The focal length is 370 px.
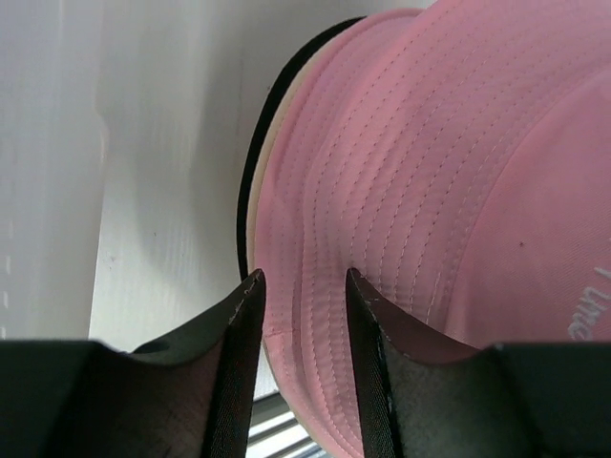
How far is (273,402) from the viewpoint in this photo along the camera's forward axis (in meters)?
0.303

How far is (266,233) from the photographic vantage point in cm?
14.7

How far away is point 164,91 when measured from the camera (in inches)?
7.64

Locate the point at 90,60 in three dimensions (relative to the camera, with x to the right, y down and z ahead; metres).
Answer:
(-0.102, -0.079, 0.172)

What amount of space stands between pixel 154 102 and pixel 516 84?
16.7cm

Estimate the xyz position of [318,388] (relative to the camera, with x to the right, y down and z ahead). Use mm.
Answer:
(4, 63, 146)

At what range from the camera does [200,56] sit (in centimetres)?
20.1

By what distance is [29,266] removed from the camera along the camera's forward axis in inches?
6.92

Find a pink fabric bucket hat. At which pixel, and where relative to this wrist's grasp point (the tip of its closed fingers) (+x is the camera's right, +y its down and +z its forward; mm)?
(449, 191), offset (51, -31, -20)

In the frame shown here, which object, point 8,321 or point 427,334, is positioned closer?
point 427,334

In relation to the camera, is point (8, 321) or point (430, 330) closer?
point (430, 330)

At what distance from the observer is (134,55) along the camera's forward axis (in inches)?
7.16

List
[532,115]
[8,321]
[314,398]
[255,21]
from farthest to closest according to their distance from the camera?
[255,21] > [8,321] > [314,398] > [532,115]

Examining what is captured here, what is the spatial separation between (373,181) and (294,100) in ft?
0.144

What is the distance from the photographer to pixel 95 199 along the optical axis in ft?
0.615

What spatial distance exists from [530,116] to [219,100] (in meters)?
0.158

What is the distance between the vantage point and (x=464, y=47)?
12.9 cm

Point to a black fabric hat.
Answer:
(241,239)
